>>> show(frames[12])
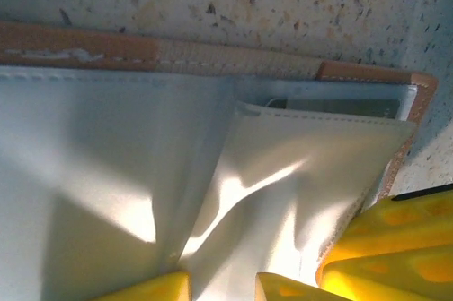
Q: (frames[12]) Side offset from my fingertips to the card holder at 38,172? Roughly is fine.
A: left 3 cm
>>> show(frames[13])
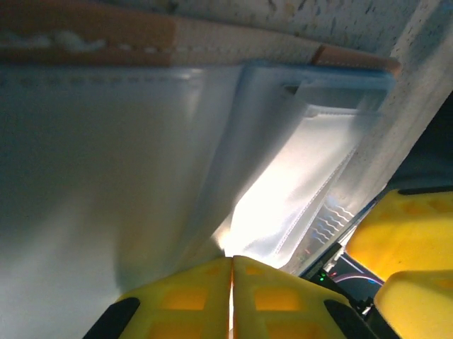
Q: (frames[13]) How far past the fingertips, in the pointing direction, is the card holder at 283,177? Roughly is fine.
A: 1 cm
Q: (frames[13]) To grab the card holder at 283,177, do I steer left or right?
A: right
